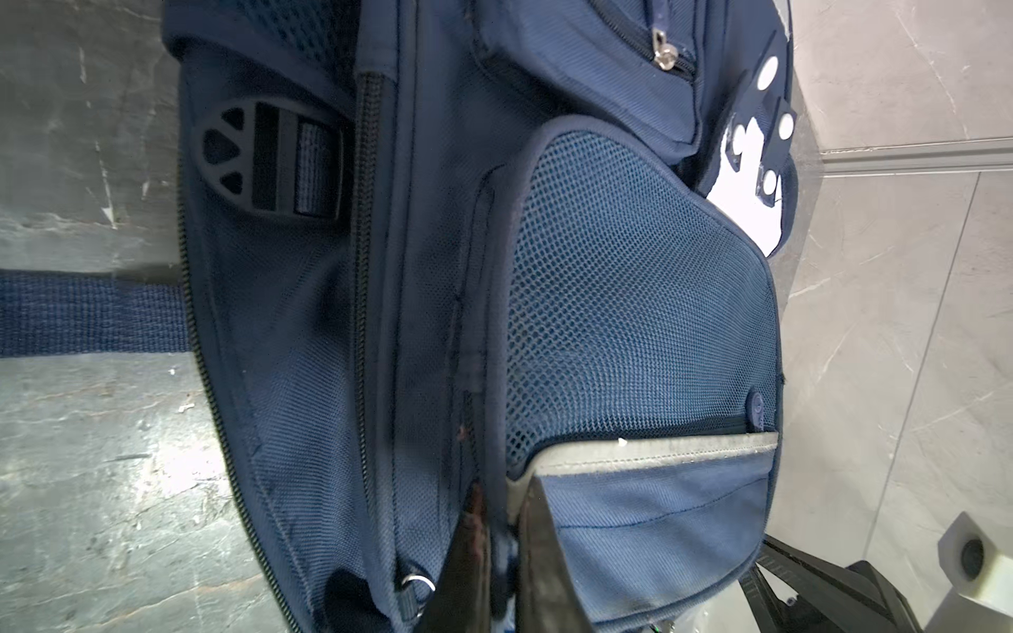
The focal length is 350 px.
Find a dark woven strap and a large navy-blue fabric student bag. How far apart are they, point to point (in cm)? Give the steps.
Dark woven strap: pixel (93, 313), depth ≈ 11.7 cm
Large navy-blue fabric student bag: pixel (631, 301), depth ≈ 11.5 cm
Gap across the image ≈ 17.7 cm
Depth gap = 11.7 - 11.5 = 0.2 cm
Straight-line distance = √(gap across the image² + depth gap²) = √(17.7² + 0.2²) = 17.7 cm
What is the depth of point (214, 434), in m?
0.14
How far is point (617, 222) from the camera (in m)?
0.11
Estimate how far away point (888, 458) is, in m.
0.57
